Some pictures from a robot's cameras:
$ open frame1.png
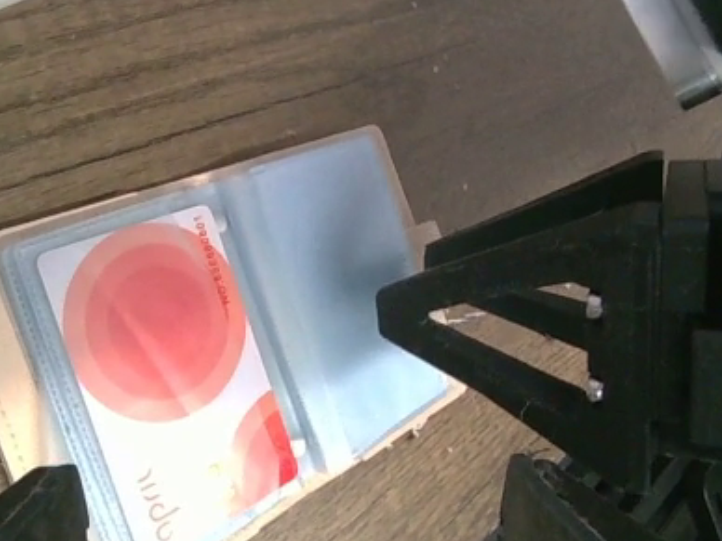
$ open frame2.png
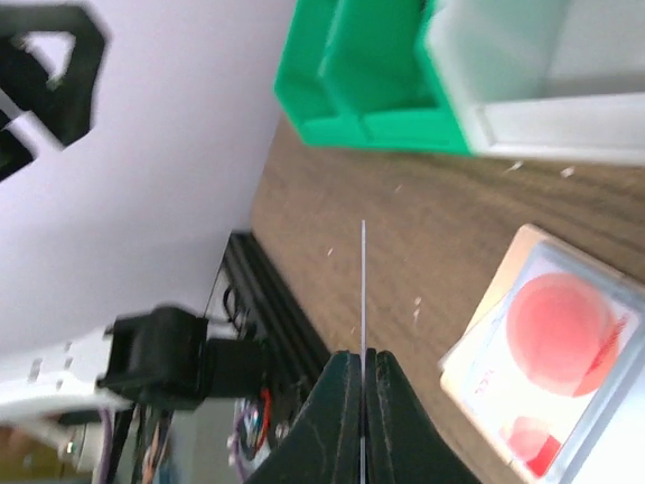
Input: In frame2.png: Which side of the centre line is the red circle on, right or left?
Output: Right
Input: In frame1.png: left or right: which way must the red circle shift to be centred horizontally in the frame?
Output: Right
